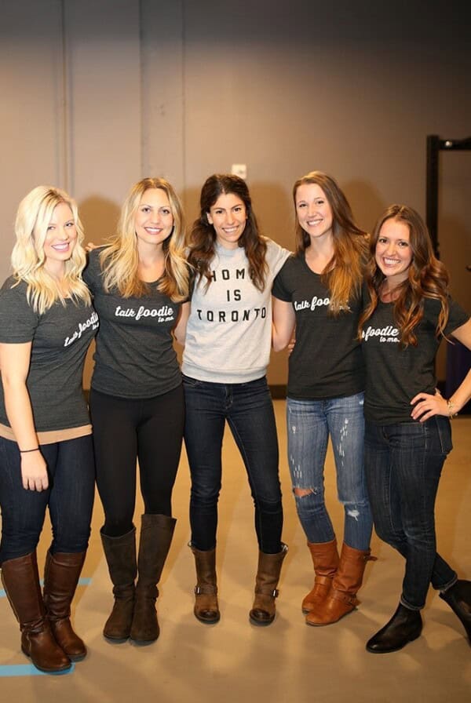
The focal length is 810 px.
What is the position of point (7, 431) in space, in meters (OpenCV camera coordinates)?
(-0.67, 0.23, 2.38)

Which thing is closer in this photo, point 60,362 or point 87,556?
point 60,362

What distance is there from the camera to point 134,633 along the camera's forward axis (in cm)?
272

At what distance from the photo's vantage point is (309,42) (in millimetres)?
6551

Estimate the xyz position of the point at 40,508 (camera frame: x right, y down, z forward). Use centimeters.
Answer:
(-58, 47, 241)

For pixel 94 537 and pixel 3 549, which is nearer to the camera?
pixel 3 549

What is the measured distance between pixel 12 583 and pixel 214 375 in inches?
36.2

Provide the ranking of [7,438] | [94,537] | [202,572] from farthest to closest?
1. [94,537]
2. [202,572]
3. [7,438]

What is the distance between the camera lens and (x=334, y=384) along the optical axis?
2.72 m

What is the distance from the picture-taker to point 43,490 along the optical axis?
2.38m

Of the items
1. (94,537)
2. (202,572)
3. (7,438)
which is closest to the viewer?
(7,438)

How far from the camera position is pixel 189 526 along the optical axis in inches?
151

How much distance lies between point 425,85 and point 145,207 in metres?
4.82

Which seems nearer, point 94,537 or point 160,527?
point 160,527

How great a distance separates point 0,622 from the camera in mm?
2883

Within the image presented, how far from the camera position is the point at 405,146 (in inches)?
266

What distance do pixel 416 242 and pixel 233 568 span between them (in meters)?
1.56

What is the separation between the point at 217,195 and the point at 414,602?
1.50 m

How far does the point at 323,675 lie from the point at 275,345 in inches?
44.8

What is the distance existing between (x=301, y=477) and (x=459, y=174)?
15.6ft

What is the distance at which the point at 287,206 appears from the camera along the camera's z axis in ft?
21.9

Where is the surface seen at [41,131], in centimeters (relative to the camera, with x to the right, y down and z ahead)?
(-151, -171, 632)

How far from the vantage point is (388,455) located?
2.60 meters
